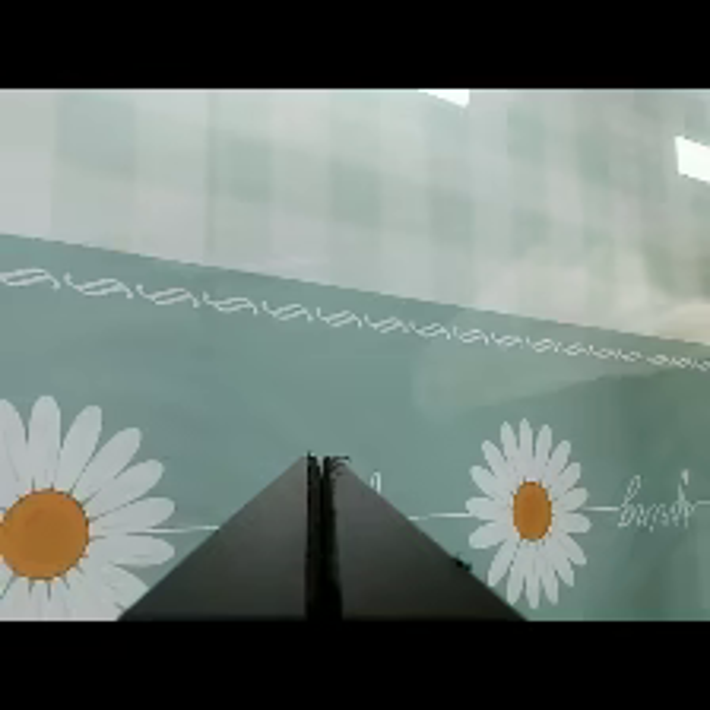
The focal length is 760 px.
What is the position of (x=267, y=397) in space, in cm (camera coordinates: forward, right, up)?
(40.3, -3.3, -1.6)

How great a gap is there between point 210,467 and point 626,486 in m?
0.341

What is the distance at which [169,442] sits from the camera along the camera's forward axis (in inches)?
14.50

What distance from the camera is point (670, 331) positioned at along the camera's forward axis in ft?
2.071

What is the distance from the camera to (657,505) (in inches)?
23.22

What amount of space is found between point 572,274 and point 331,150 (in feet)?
0.725

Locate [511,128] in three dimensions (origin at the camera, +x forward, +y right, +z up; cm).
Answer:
(54.9, 13.1, 17.3)

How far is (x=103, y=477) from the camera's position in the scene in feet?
1.141

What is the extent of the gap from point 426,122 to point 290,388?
8.33 inches

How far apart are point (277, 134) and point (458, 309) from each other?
6.27 inches

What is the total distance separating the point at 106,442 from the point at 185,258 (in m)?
0.101

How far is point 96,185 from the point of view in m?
0.365

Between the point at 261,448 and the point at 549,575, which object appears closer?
the point at 261,448

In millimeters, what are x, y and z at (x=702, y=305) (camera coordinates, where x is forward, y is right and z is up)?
(665, 324, 54)

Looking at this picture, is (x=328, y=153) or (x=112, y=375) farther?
(x=328, y=153)

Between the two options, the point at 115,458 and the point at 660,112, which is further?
the point at 660,112

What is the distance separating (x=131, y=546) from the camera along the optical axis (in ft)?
1.150

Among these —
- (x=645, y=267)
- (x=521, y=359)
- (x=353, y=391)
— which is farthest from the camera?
(x=645, y=267)

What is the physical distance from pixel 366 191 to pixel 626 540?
0.321 meters

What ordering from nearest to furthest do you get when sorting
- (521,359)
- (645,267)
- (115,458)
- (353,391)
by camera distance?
1. (115,458)
2. (353,391)
3. (521,359)
4. (645,267)

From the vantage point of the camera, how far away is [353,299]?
44.4 cm

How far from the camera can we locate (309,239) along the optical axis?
43.2cm

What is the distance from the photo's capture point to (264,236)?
41.5cm
